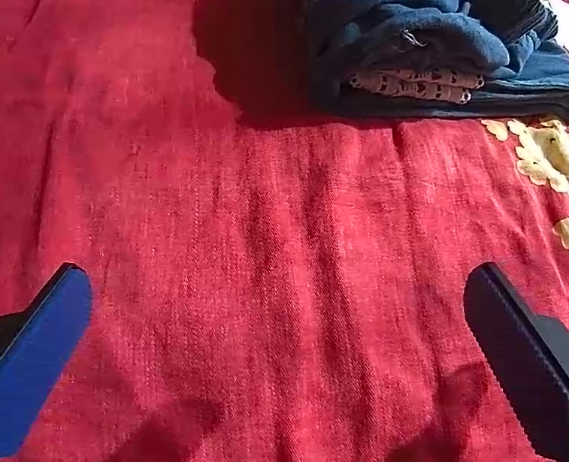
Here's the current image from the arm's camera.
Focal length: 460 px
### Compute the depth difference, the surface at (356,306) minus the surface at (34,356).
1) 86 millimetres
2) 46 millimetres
1

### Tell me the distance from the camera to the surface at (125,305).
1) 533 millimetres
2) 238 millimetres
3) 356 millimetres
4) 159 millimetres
4

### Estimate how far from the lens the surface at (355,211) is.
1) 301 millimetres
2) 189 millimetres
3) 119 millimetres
2

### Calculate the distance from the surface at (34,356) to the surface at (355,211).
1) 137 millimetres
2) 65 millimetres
1

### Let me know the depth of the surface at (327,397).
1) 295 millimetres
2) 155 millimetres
2

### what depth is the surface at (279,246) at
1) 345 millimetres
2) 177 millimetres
2

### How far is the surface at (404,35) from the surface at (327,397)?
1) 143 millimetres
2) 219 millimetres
1

